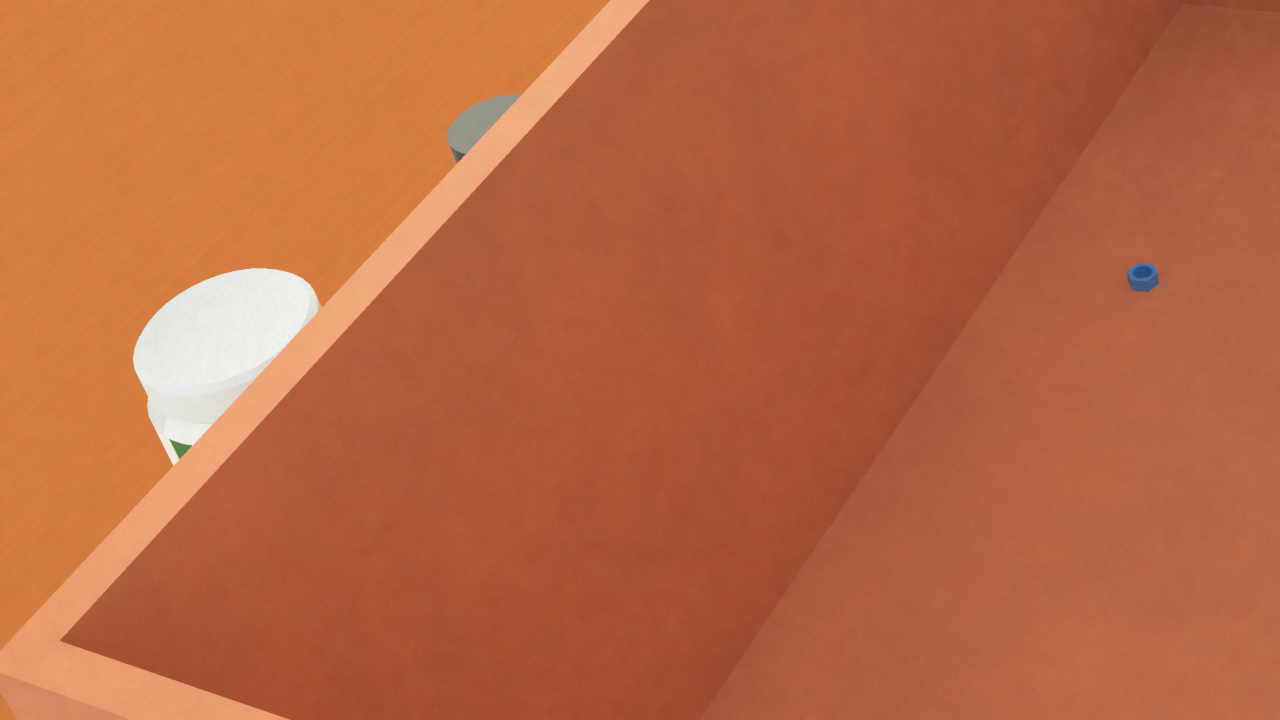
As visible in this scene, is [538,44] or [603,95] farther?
[538,44]

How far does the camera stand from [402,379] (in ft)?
1.847

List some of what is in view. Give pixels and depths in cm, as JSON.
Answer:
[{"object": "nut", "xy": [1141, 273], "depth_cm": 82.3}]

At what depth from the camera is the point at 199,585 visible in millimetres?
515

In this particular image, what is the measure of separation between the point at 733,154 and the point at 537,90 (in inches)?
3.56

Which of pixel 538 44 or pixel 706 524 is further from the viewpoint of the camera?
pixel 538 44

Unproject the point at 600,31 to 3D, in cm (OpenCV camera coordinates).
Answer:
(-1.1, -8.8, 61.7)

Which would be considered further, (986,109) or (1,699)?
(1,699)

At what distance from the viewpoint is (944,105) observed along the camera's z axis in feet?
2.570

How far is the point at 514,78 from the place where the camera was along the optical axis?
139.6 cm

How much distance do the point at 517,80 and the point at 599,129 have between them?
794 millimetres

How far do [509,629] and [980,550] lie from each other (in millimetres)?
189

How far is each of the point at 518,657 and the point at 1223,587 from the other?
0.739 feet

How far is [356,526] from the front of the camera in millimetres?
558

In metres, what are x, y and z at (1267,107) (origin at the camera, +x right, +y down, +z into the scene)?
(0.240, -0.096, 0.883)

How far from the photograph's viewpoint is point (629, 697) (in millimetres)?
678

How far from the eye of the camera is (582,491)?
25.13 inches

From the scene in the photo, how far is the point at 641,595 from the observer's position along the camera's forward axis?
674 millimetres
